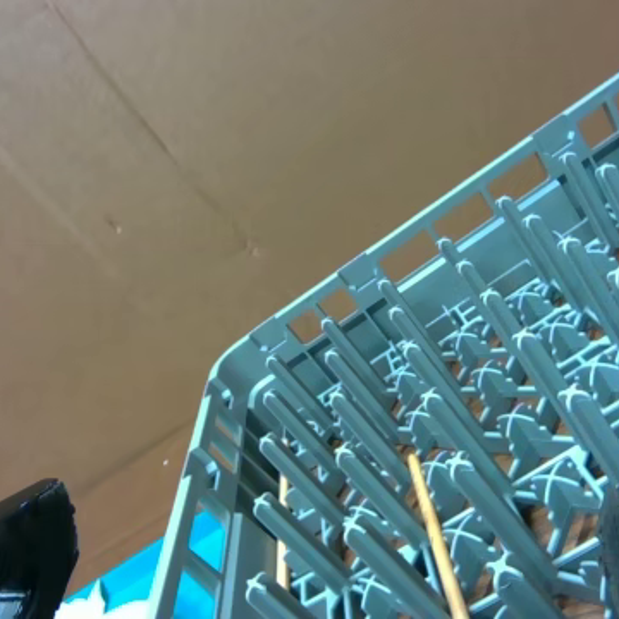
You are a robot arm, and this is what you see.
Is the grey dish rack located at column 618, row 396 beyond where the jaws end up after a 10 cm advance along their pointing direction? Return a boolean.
true
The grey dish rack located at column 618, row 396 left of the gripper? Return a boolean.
false
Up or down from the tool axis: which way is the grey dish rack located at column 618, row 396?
down
